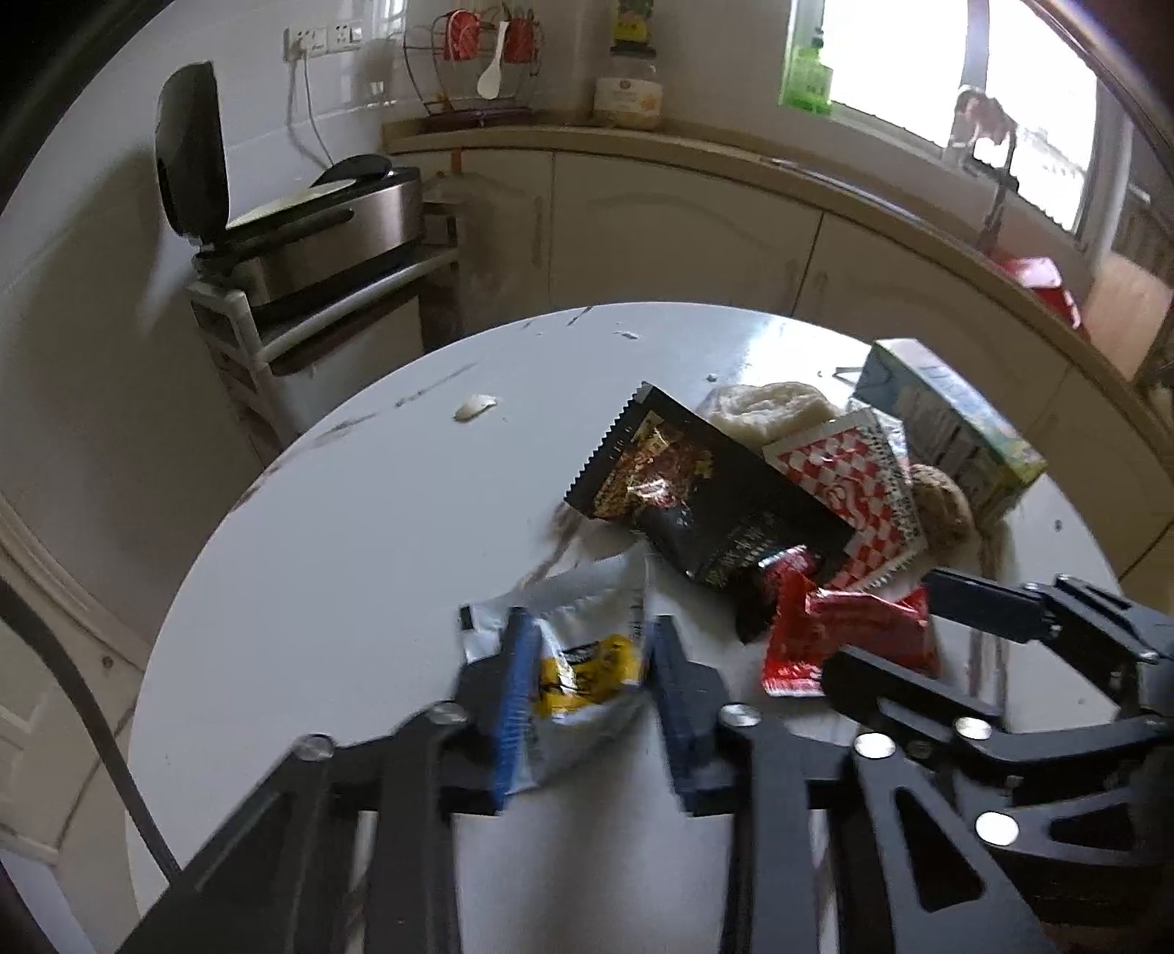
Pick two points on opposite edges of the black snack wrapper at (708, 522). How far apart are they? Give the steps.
True size ~ 5.0 cm
Edges: (678, 570), (754, 453)
Size in the image = sqrt((754 - 678)**2 + (570 - 453)**2) = 140 px
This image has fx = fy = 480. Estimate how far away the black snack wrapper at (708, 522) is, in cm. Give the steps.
Distance from the camera = focal length * true size / size in the image = 480 * 5.0 / 140 = 17.1 cm
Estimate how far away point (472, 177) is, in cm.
76.2
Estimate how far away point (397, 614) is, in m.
0.17
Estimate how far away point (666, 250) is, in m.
0.69
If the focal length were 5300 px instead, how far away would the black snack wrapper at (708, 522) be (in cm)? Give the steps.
Distance from the camera = focal length * true size / size in the image = 5300 * 5.0 / 140 = 189.3 cm
